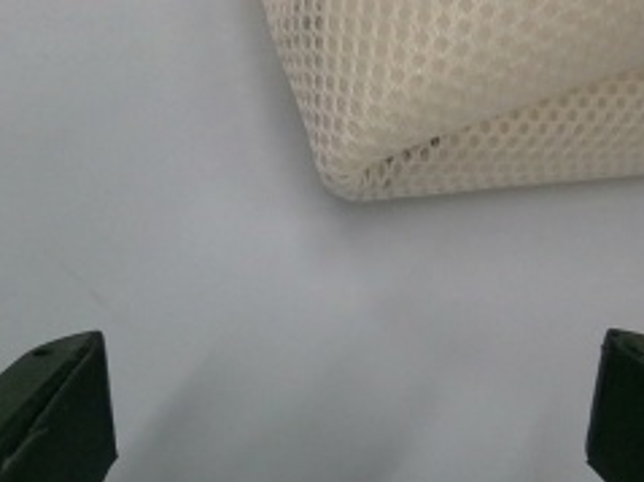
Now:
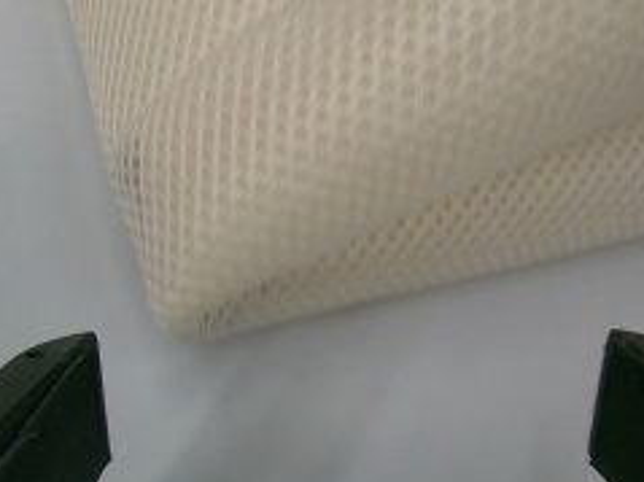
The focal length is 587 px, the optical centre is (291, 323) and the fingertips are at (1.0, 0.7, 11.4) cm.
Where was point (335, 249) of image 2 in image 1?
[498, 117]
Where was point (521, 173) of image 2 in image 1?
out of view
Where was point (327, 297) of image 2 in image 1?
[483, 173]
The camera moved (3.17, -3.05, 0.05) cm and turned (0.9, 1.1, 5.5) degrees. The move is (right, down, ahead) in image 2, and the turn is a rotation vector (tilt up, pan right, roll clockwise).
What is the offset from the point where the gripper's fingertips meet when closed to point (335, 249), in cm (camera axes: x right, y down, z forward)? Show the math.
In image 1: (498, 117)
Lens distortion: small
Without the rotation = (498, 117) rotated by (-0.9, -1.1, -5.5) degrees = (464, 110)
Parallax in y = 110 - 249 = -139 px
Pixels from centre = 110 - 323 = -213 px
Depth = (focal length * move down - pixels from centre * move ahead) / parallax = (587 * (-3.05) - (-213) * 0.05) / (-139) = (-1790.35 - (-10.65)) / (-139) = -1779.7 / (-139) = 12.8 cm
Right of the camera = (x - centre x) * depth / focal length = (335 - 291) * 12.8 / 587 = 1.0 cm
Down from the camera = (y - centre y) * depth / focal length = (249 - 323) * 12.8 / 587 = -1.6 cm
Offset = (right, down, depth) - fingertips = (1.0, -1.6, 12.8) - (1.0, 0.7, 11.4) = (0.0, -2.3, 1.4) cm
Between the fingers? no
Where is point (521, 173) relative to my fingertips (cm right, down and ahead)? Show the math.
In image 1: out of view, so can't triangulate
Depth by eye ~ 13.8 cm
Right of the camera = (x - centre x) * depth / focal length = (521 - 291) * 13.8 / 587 = 5.4 cm
Down from the camera = (y - centre y) * depth / focal length = (173 - 323) * 13.8 / 587 = -3.5 cm
Offset = (right, down, depth) - fingertips = (5.4, -3.5, 13.8) - (1.0, 0.7, 11.4) = (4.4, -4.2, 2.4) cm
Between the fingers? no
